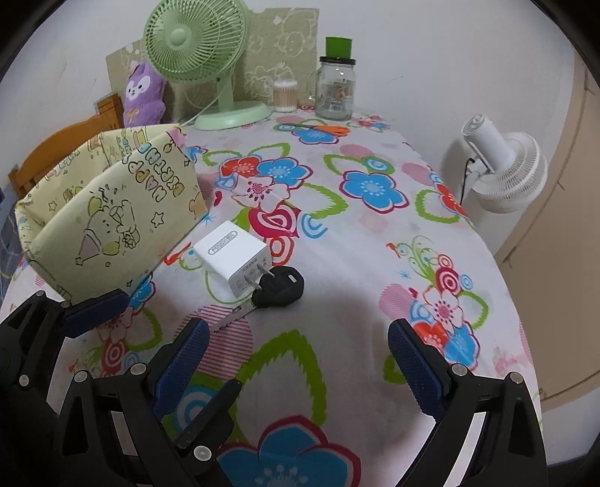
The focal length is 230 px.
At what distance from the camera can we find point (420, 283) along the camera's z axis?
0.546 ft

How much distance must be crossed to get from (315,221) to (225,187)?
0.12m

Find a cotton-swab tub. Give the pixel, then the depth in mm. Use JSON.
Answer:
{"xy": [285, 96], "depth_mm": 421}

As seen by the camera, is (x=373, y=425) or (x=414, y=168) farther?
(x=414, y=168)

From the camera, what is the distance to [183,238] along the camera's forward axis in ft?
0.65

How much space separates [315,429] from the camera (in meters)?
0.10

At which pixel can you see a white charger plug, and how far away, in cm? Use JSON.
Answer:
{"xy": [234, 258], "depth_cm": 15.0}

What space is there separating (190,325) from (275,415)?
7.0 cm

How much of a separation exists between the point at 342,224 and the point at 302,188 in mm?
68

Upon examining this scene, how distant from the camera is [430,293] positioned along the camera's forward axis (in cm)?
16.0

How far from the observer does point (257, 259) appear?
0.16 m

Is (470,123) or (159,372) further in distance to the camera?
(470,123)

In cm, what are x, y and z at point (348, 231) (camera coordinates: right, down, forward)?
(4.4, -2.2, 20.0)

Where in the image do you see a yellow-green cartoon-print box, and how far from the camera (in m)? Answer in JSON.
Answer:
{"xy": [112, 213], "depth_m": 0.114}

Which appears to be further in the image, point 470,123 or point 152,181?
point 470,123

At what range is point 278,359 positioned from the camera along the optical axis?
0.13m

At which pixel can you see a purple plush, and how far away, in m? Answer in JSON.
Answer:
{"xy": [144, 93], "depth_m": 0.352}

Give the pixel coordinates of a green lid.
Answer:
(338, 48)

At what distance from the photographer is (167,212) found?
0.539 ft

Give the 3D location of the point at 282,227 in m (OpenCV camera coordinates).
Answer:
(-0.014, -0.025, 0.201)

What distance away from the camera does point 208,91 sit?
1.491ft

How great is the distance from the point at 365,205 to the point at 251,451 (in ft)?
0.76

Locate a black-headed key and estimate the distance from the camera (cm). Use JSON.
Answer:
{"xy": [279, 287], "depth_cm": 16.0}
